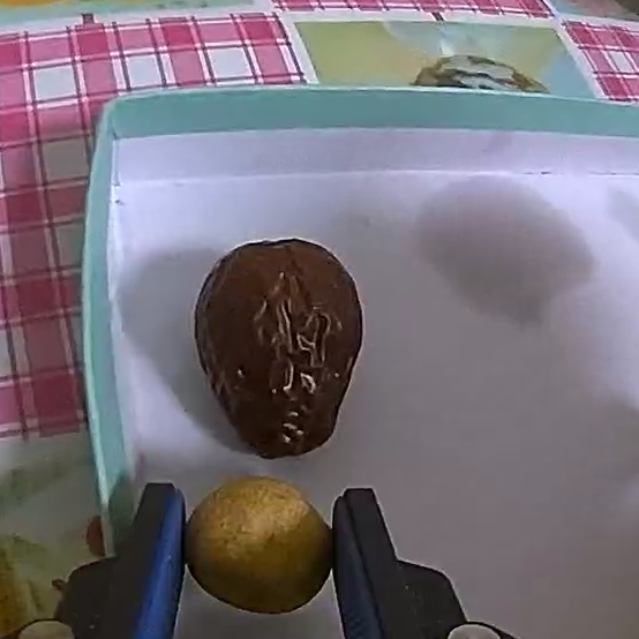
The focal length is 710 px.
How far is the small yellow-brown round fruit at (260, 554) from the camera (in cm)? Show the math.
Physical size ~ 2.3 cm
Edge pixels: (260, 476), (260, 613)
Size in the image = 613 - 476 = 137 px
Depth = focal length * physical size / size in the image = 710 * 2.3 / 137 = 11.9 cm
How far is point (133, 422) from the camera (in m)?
0.149
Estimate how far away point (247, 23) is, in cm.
21.2
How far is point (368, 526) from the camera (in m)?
0.101
